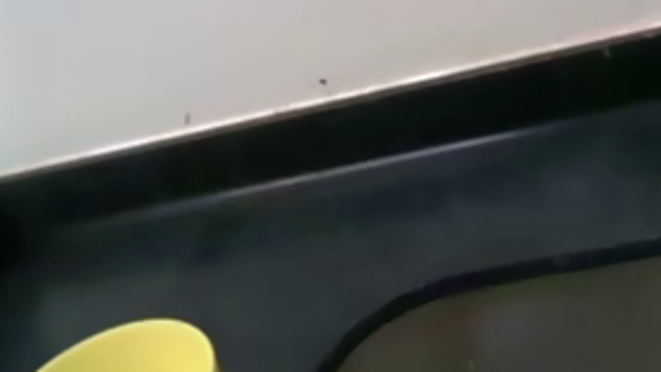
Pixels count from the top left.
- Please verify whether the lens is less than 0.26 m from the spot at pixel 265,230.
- No.
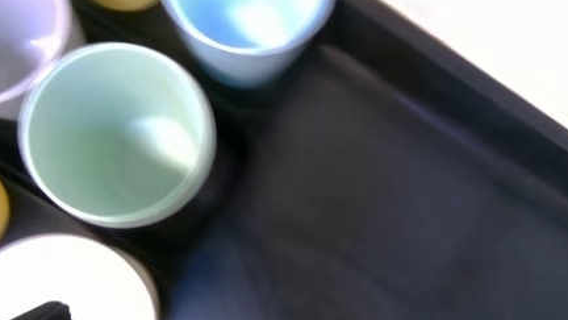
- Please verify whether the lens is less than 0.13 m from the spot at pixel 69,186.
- No.
